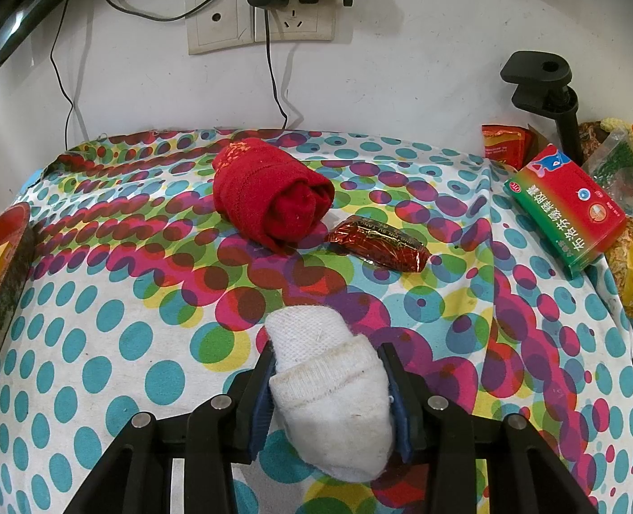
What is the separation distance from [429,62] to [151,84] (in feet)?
1.107

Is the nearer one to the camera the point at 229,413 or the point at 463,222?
the point at 229,413

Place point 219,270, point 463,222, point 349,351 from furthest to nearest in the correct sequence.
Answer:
point 463,222 → point 219,270 → point 349,351

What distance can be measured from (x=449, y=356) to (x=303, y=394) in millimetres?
74

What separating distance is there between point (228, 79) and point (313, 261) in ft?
0.834

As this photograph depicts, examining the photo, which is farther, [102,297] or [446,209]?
[446,209]

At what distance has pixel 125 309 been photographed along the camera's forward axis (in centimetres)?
13.6

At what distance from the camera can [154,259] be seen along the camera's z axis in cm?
16.4

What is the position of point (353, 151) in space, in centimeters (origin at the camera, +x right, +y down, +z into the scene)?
(3.6, -10.5, 25.9)

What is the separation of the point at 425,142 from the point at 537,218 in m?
0.145

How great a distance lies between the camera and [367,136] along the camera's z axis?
0.925 ft

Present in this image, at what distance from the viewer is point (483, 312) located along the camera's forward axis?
127mm

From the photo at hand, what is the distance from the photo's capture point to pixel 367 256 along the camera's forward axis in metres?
0.156

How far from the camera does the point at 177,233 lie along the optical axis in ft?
0.591

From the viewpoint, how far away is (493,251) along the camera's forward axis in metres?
0.164

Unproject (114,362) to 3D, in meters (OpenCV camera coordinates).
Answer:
(-0.110, 0.054, 0.112)

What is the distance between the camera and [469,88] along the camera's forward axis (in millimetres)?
211
